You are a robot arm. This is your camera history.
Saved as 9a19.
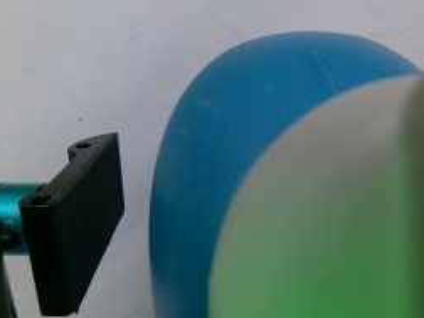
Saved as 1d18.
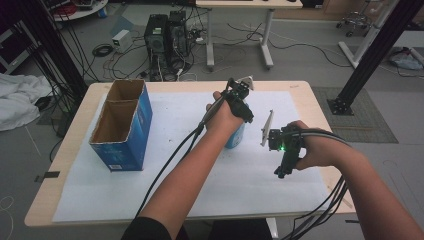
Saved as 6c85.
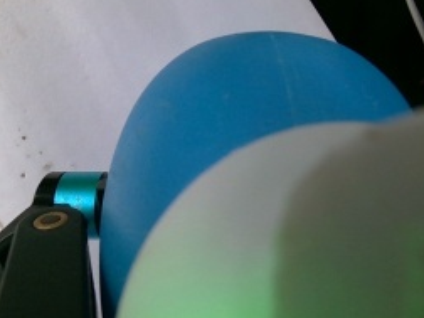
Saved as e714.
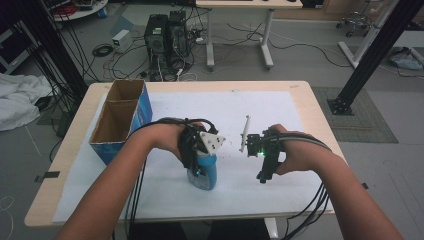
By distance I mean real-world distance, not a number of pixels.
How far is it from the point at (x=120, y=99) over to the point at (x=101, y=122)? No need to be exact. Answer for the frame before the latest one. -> 17 millimetres
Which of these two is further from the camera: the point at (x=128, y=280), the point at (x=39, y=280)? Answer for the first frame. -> the point at (x=128, y=280)
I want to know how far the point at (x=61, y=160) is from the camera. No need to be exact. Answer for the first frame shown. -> 216 millimetres
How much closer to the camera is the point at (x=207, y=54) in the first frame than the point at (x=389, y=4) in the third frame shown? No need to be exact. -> 108 millimetres
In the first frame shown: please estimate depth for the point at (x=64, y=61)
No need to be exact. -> 223 millimetres
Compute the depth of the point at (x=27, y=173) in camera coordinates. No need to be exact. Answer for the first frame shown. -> 216 millimetres
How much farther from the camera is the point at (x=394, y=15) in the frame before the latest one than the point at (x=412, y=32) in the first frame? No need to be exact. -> 109 millimetres
